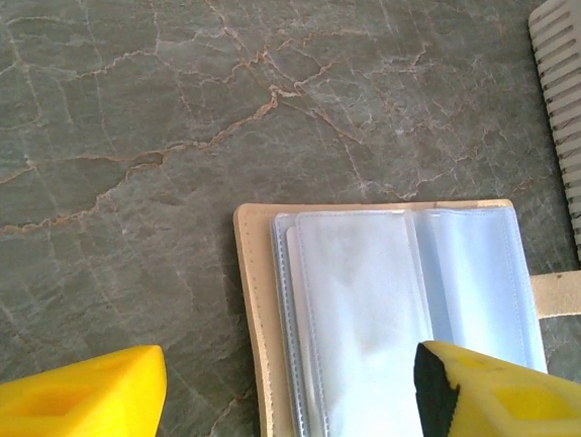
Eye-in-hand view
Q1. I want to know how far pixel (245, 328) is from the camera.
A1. Around 13.1 centimetres.

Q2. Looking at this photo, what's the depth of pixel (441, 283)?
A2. Close to 16.8 centimetres.

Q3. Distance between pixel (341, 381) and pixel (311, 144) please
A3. That's roughly 9.0 centimetres.

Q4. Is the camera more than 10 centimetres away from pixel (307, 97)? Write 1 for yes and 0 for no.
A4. 1

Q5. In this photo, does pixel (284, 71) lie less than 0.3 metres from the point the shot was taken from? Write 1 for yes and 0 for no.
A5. 1

